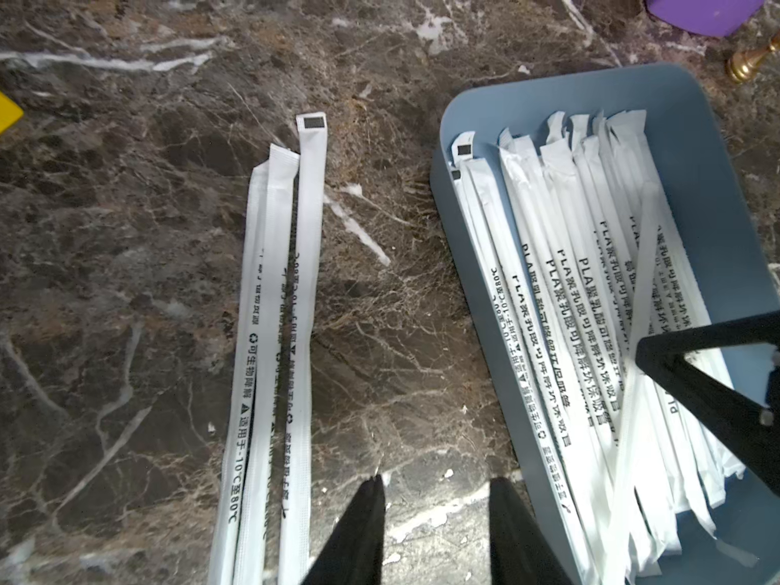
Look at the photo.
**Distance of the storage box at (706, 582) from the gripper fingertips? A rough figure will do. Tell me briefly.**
About 193 mm straight-line.

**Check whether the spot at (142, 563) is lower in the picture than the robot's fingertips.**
Yes.

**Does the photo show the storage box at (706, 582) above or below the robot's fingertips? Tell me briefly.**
In the photo, the storage box at (706, 582) is below the robot's fingertips.

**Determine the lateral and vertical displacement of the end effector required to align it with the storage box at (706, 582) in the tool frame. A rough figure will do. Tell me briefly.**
Go 147 mm right and 120 mm down.

